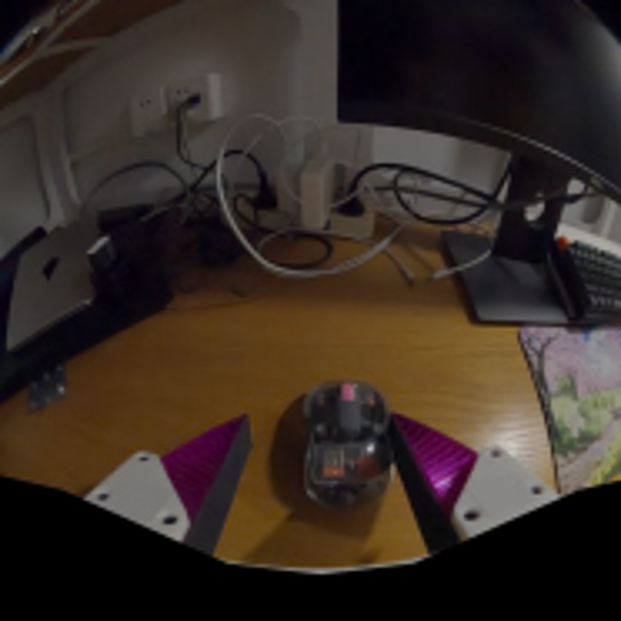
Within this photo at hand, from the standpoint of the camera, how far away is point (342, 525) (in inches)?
5.96

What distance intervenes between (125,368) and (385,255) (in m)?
0.338

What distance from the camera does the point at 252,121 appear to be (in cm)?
40.1

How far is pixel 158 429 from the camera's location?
0.202 metres

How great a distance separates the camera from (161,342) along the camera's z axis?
10.62 inches

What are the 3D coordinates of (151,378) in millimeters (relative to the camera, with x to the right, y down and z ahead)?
(-147, 63, 237)

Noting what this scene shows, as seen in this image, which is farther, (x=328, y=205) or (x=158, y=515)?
(x=328, y=205)

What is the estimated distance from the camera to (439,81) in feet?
0.495

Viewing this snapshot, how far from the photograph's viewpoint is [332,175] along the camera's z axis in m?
0.375

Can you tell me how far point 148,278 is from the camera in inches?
11.97

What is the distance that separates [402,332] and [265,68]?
1.439 feet

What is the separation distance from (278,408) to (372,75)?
0.268 metres

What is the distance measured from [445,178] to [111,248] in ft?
1.333

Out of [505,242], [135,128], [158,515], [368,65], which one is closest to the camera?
[158,515]

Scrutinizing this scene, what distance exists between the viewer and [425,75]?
15.0 centimetres

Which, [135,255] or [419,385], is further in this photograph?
[135,255]

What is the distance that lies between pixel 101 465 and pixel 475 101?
16.66 inches

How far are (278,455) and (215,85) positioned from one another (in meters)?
0.508

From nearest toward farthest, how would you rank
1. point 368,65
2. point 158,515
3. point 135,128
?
1. point 158,515
2. point 368,65
3. point 135,128

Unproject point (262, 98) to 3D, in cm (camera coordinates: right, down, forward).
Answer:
(-8.1, -34.0, 37.2)

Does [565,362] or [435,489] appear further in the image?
[565,362]

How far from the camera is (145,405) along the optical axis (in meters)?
0.216

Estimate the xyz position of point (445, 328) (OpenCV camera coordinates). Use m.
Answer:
(0.138, 0.019, 0.277)
